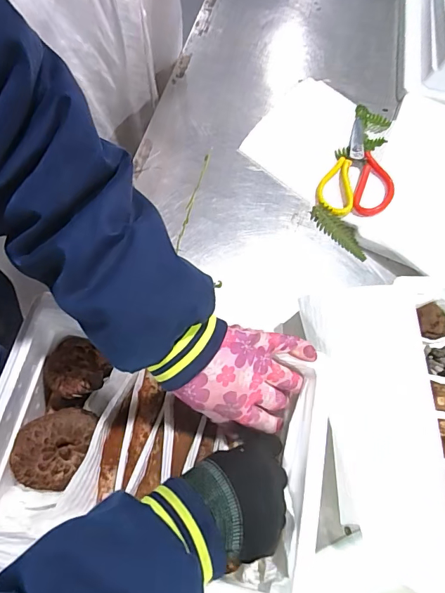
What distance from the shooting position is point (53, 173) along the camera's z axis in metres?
0.27

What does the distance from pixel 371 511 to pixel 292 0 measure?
86.2cm

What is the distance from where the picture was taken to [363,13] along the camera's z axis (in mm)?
771

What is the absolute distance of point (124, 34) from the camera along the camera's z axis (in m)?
0.56

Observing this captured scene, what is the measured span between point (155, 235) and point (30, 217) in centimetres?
8.5

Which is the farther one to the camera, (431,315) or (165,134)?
(165,134)

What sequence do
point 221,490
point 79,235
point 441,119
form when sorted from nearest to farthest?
point 79,235
point 221,490
point 441,119

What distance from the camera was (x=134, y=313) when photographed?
0.29 metres

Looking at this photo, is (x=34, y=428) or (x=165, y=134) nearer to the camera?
(x=34, y=428)

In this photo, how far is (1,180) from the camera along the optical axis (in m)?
0.26

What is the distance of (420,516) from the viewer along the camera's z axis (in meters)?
0.42

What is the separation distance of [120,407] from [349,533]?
28.5 centimetres

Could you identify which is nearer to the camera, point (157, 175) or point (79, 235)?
point (79, 235)

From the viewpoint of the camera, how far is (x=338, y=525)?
0.45 meters

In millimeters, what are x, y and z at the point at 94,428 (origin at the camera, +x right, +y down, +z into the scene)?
(-124, 128, 392)

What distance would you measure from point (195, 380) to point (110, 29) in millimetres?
494

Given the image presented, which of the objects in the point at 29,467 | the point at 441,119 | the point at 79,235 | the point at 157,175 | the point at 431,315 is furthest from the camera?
the point at 441,119

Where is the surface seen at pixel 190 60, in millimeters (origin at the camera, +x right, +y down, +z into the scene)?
(-56, -411, 697)

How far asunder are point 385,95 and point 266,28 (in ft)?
0.82

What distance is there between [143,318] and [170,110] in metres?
0.48

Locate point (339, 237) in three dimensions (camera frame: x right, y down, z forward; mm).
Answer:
(169, -86, 581)

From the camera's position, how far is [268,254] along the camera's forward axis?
56.9 cm

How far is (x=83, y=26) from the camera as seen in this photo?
0.53 metres
